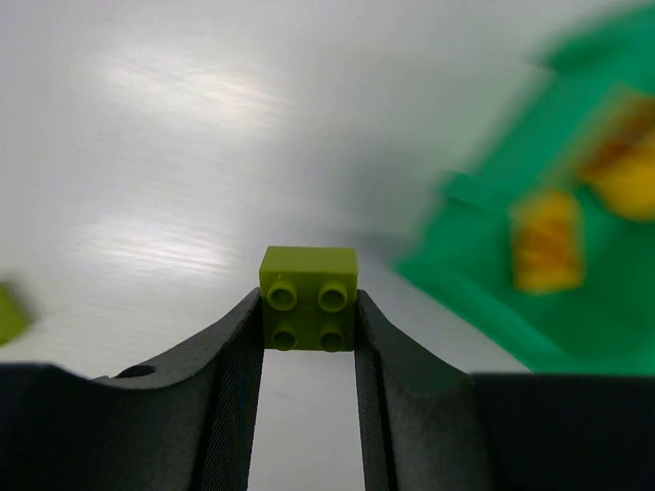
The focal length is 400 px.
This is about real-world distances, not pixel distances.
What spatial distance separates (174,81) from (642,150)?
0.779 ft

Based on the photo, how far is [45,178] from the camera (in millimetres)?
213

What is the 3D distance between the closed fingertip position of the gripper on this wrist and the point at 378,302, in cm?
10.9

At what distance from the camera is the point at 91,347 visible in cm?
24.2

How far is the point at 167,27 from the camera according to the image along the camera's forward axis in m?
0.199

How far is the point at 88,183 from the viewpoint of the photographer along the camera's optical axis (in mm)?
216

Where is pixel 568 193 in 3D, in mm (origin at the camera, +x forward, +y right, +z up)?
(229, 140, 31)

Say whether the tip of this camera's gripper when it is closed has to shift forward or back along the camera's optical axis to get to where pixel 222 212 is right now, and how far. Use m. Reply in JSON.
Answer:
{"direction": "forward", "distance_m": 0.077}

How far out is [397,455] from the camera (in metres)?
0.062

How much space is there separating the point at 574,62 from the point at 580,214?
101mm

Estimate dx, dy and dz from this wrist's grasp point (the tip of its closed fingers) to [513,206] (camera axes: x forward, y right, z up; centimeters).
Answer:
(0.9, 8.0, 3.4)

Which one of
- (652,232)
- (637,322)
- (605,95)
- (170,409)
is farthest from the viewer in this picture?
(652,232)

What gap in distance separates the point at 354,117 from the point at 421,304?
121 mm

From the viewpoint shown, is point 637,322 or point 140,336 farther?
point 140,336

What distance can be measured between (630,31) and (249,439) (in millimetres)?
192

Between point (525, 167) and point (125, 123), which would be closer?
point (525, 167)

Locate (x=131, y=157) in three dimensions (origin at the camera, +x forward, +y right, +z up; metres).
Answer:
(0.214, -0.105, 0.049)

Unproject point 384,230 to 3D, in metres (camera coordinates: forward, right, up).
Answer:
(0.238, 0.035, 0.010)

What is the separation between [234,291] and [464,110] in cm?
16.8

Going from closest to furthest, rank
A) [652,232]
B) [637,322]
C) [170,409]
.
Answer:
[170,409], [637,322], [652,232]

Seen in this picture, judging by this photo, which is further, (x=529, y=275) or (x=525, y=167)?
(x=529, y=275)

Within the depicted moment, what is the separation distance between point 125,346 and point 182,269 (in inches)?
2.46

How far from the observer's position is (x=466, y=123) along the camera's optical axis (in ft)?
0.739

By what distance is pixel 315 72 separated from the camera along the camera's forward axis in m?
0.211

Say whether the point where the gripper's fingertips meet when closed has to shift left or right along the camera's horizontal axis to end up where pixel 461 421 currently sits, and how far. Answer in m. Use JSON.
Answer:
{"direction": "right", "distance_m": 0.019}

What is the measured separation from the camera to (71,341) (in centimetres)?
24.0

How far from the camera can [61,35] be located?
196mm
